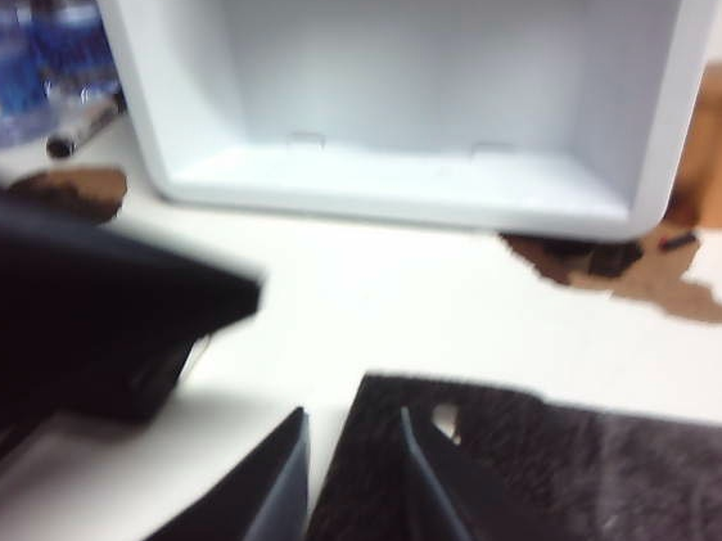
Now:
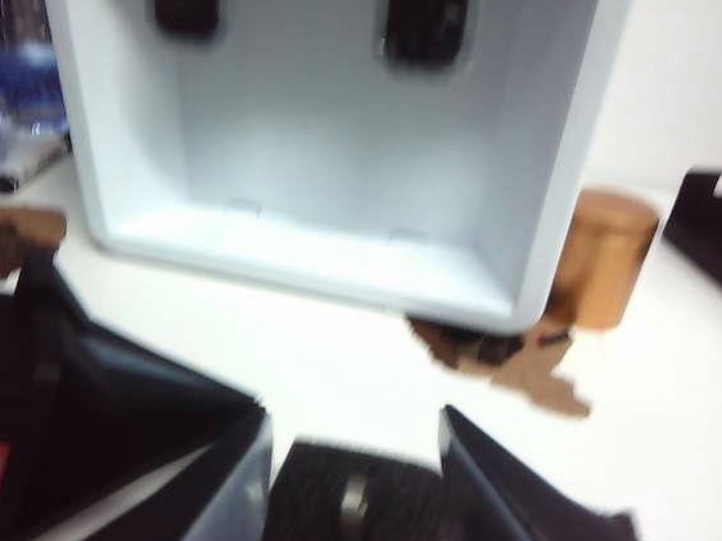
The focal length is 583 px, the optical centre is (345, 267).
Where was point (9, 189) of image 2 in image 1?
[65, 153]
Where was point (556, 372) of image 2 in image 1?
[688, 277]
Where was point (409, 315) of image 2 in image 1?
[503, 234]
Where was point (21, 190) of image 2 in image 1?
[77, 153]
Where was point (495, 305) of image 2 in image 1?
[606, 210]
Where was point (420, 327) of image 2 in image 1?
[519, 245]
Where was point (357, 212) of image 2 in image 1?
[432, 129]
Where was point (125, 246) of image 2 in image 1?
[187, 193]
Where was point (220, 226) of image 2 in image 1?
[283, 162]
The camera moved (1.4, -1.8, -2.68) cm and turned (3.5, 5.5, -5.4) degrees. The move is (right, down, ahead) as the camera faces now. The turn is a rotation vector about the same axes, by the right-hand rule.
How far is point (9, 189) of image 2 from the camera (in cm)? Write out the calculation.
In image 1: (65, 153)
Lens distortion: small
Without the rotation = (65, 153) rotated by (-3.5, -5.5, 5.4) degrees = (8, 155)
Shift in y = 155 - 189 = -34 px
Pixels from centre = 155 - 267 = -112 px
Depth = (focal length * move down - pixels from centre * move ahead) / shift = (583 * (-1.8) - (-112) * (-2.68)) / (-34) = (-1049.4 - 300.16) / (-34) = -1349.56 / (-34) = 39.7 cm
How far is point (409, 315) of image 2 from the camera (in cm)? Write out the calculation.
In image 1: (503, 234)
Lens distortion: small
Without the rotation = (503, 234) rotated by (-3.5, -5.5, 5.4) degrees = (445, 282)
Shift in x = 445 - 409 = 36 px
Pixels from centre = 445 - 345 = 100 px
Depth = (focal length * move right - pixels from centre * move ahead) / shift = (583 * 1.4 - 100 * (-2.68)) / 36 = (816.2 - (-268)) / 36 = 1084.2 / 36 = 30.1 cm
